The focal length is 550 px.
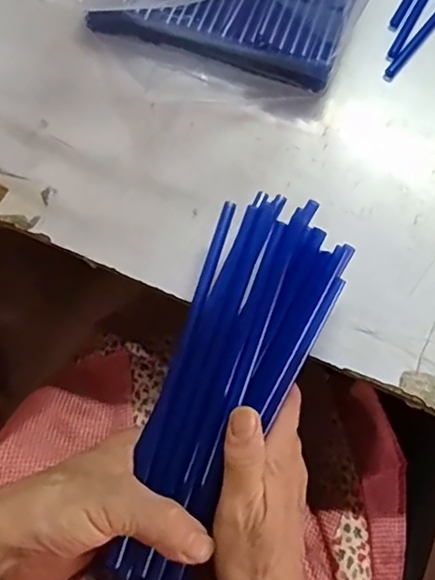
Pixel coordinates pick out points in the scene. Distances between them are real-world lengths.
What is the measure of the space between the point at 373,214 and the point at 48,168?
246mm

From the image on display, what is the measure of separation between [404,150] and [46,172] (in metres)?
0.273

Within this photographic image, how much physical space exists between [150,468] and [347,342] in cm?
15.0

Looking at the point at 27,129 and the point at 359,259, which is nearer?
the point at 359,259

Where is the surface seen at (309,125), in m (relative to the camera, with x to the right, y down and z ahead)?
(0.072, -0.130, 0.417)

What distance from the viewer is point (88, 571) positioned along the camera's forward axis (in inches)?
13.33

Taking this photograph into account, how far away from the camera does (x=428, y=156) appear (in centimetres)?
40.5

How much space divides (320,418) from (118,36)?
1.264 ft

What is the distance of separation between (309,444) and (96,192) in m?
0.290

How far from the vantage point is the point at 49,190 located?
0.413 metres

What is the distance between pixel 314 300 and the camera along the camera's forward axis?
1.075 feet

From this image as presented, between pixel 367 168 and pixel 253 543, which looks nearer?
pixel 253 543

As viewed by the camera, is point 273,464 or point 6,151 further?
point 6,151

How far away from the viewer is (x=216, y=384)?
0.323 metres

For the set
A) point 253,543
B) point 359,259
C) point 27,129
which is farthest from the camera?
point 27,129

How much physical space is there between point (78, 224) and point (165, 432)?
169mm

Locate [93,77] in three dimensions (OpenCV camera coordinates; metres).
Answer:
(-0.102, -0.176, 0.448)

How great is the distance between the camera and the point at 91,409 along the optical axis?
0.500 metres

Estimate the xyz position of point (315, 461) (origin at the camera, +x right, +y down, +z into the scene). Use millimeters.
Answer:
(87, 149, 497)

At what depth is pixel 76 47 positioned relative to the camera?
1.486 ft

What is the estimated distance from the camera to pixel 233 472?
30.5cm

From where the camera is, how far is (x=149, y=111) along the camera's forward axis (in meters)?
0.431

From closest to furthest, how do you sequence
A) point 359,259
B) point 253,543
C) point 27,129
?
1. point 253,543
2. point 359,259
3. point 27,129
